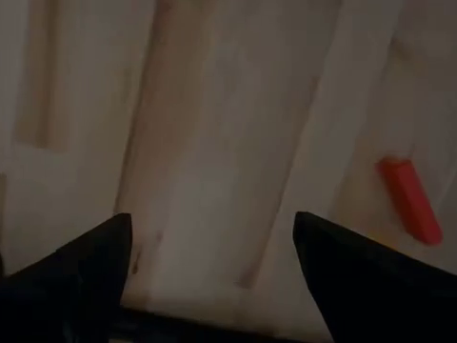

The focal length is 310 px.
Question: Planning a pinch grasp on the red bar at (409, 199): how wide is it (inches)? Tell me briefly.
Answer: 1.1 in

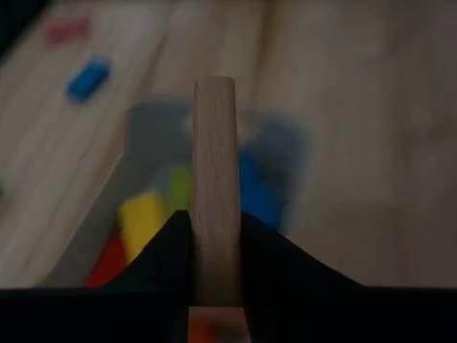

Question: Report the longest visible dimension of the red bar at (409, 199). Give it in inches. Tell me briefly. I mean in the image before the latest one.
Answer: Estimated 3.1 in.

